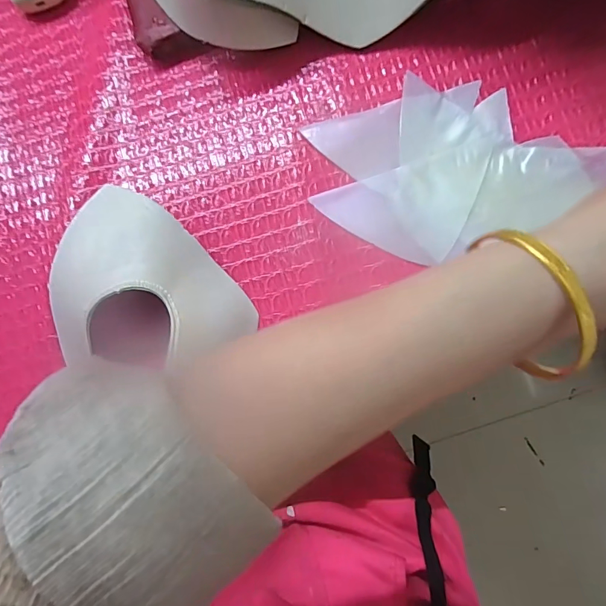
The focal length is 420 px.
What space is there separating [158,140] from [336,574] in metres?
0.396

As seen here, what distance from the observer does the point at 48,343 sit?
0.334 meters

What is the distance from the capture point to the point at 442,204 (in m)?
0.330

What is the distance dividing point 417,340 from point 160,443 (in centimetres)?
7.8

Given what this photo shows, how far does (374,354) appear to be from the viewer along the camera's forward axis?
4.80 inches

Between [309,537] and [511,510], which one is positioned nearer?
[309,537]

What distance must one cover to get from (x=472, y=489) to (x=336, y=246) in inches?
37.00

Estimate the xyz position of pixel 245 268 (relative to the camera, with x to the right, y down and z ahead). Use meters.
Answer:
(-0.048, -0.026, 0.337)

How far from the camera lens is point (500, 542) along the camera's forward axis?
3.214ft

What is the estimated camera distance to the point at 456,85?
0.352 m

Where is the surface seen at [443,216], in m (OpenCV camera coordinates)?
(0.106, -0.064, 0.328)

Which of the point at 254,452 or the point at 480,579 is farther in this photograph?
the point at 480,579

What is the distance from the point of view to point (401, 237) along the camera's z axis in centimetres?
32.6

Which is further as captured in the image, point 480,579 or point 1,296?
point 480,579

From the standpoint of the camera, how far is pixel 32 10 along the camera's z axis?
391 mm

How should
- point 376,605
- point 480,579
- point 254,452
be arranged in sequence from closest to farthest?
1. point 254,452
2. point 376,605
3. point 480,579

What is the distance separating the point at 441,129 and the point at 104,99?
0.944 ft

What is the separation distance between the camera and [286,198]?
1.133 feet

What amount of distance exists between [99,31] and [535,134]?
0.386m

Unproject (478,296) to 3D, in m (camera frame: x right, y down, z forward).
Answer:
(0.051, -0.001, 0.125)

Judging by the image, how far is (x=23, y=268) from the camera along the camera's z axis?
1.150ft

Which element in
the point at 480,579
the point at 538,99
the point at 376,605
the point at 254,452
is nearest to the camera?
the point at 254,452

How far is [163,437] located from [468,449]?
1.084m
